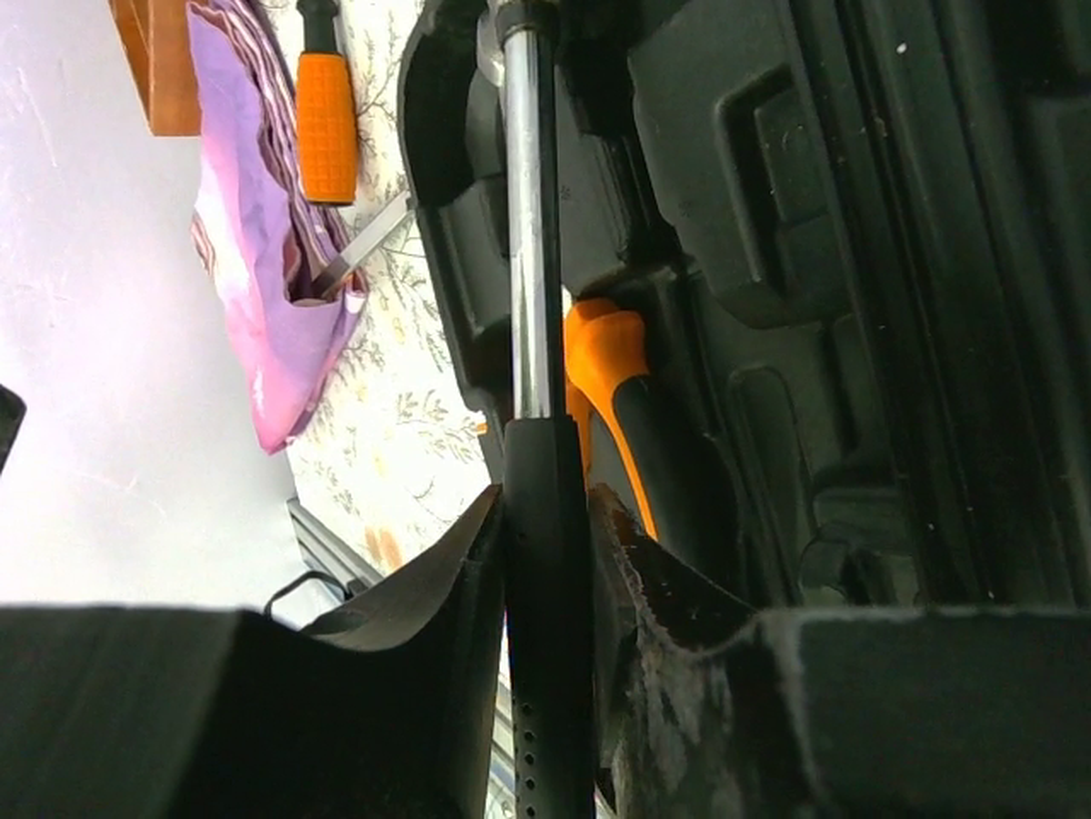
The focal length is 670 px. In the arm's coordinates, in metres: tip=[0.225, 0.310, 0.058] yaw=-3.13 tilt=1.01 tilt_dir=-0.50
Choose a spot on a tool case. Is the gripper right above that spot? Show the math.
Tool case: at (831, 195)
Spot straight below the gripper: (637, 465)
Gap right in the picture ≈ 0.045 m
Gap up in the picture ≈ 0.068 m
Picture right, in the arm's axes = (cos(yaw), sin(yaw)) = (cos(-3.13), sin(-3.13)) = (-1.000, -0.012)
Picture up, in the arm's axes = (-sin(yaw), cos(yaw)) = (0.012, -1.000)
Move = gap right · picture right + gap up · picture up = 0.045 · (-1.000, -0.012) + 0.068 · (0.012, -1.000) = (-0.044, -0.069) m
Goal = tip + move = (0.225, 0.310) + (-0.044, -0.069) = (0.181, 0.241) m
Distance to move = √((-0.044)² + (-0.069)²) = 0.082 m
Lined up (within 0.02 m)? 0.082 ≥ 0.02, so no
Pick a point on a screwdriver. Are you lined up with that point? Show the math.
Screwdriver: at (324, 103)
Spot straight below the gripper: (637, 465)
Gap right in the picture ≈ -0.218 m
Gap up in the picture ≈ 0.081 m
Picture right, in the arm's axes = (cos(yaw), sin(yaw)) = (cos(-3.13), sin(-3.13)) = (-1.000, -0.012)
Picture up, in the arm's axes = (-sin(yaw), cos(yaw)) = (0.012, -1.000)
Move = gap right · picture right + gap up · picture up = -0.218 · (-1.000, -0.012) + 0.081 · (0.012, -1.000) = (0.219, -0.078) m
Goal = tip + move = (0.225, 0.310) + (0.219, -0.078) = (0.444, 0.232) m
Distance to move = √(0.219² + (-0.078)²) = 0.232 m
Lined up (within 0.02 m)? 0.232 ≥ 0.02, so no
